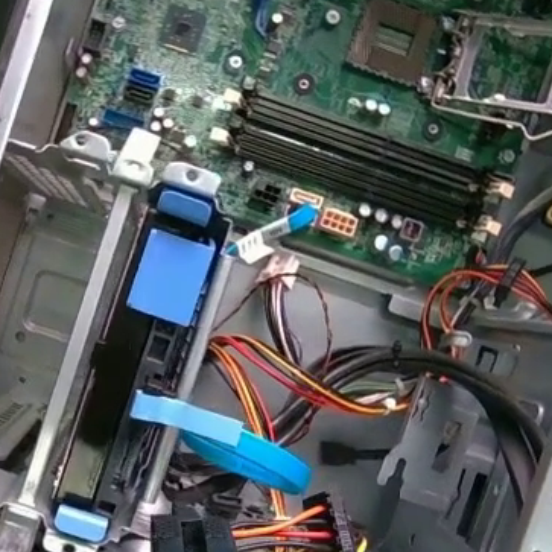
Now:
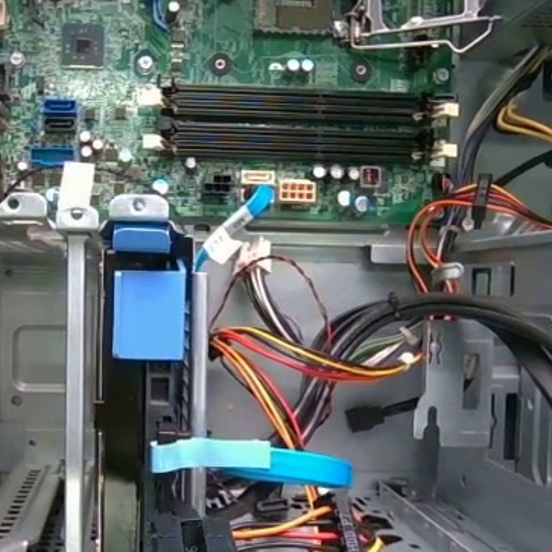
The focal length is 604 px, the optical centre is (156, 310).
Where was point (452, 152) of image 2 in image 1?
[495, 230]
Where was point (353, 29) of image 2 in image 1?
[437, 89]
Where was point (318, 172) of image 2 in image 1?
[364, 211]
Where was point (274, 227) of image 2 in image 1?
[307, 250]
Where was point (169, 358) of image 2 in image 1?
[176, 321]
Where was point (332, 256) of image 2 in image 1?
[352, 293]
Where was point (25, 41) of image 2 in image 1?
[130, 9]
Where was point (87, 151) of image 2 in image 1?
[156, 126]
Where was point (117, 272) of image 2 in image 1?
[154, 230]
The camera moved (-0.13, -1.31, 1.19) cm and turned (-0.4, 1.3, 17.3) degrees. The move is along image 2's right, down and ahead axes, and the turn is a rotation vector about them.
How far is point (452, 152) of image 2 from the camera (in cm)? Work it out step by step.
Same point in image 1: (495, 230)
Lens distortion: small
Corrected for the turn = (495, 230) rotated by (0.4, -1.3, -17.3) degrees = (439, 133)
Disparity in y = 133 - 152 = -19 px
Pixels from centre = 133 - 310 = -177 px
Depth = (focal length · move down - pixels from centre · move ahead) / disparity = (604 · (-1.31) - (-177) · 1.19) / (-19) = (-791.24 - (-210.63)) / (-19) = -580.61 / (-19) = 30.6 cm
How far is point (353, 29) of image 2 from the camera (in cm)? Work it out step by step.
Same point in image 1: (437, 89)
Lens distortion: small
Corrected for the turn = (437, 89) rotated by (0.4, -1.3, -17.3) degrees = (343, 15)
Disparity in y = 15 - 29 = -14 px
Pixels from centre = 15 - 310 = -295 px
Depth = (focal length · move down - pixels from centre · move ahead) / disparity = (604 · (-1.31) - (-295) · 1.19) / (-14) = (-791.24 - (-351.05)) / (-14) = -440.19 / (-14) = 31.4 cm
